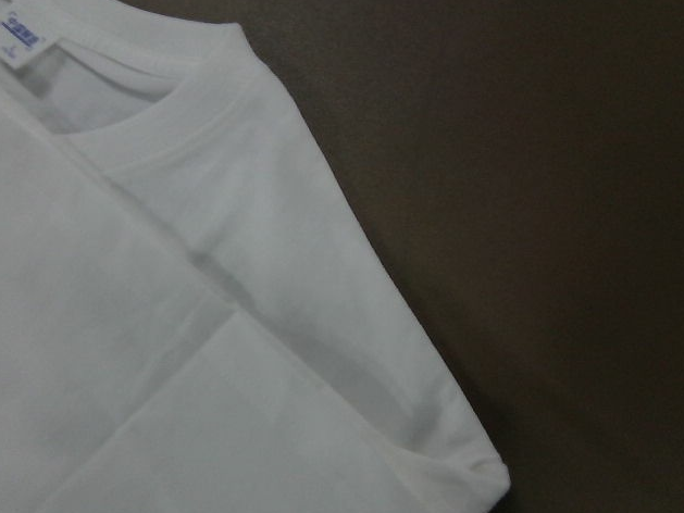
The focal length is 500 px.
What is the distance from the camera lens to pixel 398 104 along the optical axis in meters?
0.20

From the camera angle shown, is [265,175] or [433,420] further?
[265,175]

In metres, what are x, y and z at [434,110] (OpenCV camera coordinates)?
(0.037, -0.058, 0.200)

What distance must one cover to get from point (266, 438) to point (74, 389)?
81 millimetres

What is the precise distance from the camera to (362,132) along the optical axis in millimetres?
203

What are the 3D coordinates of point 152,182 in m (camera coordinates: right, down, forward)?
(-0.078, -0.031, 0.208)

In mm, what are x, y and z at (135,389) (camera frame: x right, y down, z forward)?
(-80, 52, 196)

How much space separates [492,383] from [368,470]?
54 mm

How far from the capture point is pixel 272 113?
0.20 m

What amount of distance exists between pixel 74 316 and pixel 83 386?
1.11 inches

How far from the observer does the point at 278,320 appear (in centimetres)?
19.4

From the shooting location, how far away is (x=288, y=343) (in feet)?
0.63

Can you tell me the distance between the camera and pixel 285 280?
0.642ft

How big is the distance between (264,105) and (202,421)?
12.6cm

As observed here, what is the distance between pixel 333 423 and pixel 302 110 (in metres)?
0.12

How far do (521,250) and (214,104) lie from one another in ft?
0.45

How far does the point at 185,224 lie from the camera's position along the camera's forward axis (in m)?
0.20

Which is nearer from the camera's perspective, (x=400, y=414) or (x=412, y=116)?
(x=400, y=414)

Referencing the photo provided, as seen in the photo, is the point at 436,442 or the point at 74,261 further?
the point at 74,261

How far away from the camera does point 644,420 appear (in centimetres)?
17.5

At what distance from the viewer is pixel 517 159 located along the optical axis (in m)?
0.19
